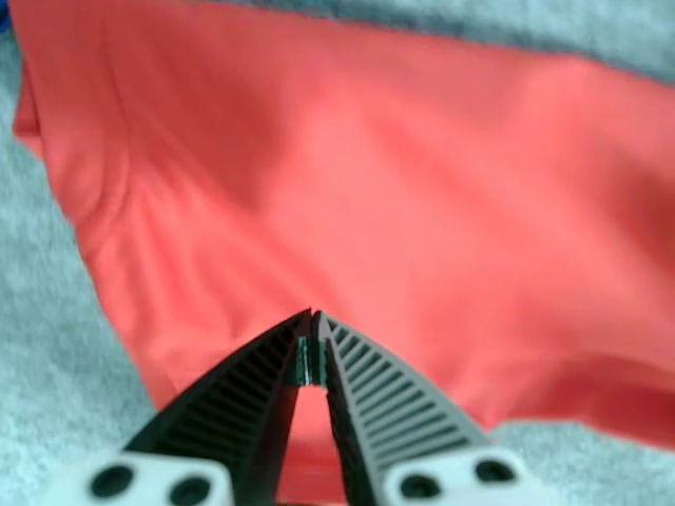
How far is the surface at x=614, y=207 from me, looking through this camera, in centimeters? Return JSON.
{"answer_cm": 16}
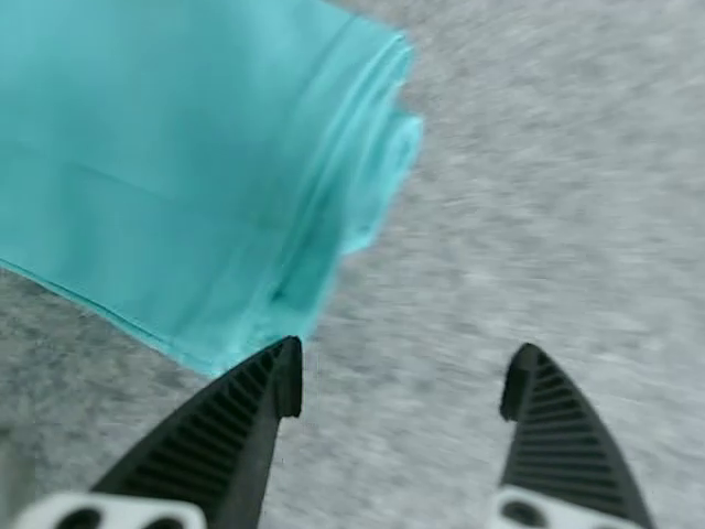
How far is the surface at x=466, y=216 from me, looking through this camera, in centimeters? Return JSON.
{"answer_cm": 21}
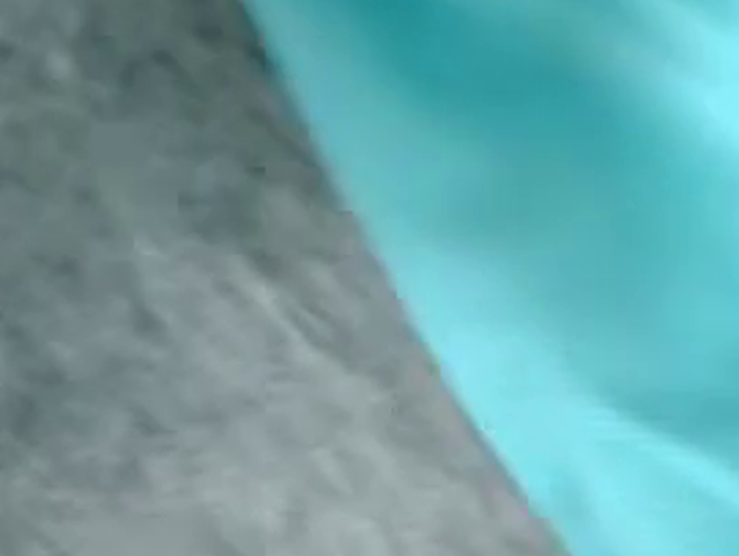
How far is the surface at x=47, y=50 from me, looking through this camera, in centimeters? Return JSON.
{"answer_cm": 18}
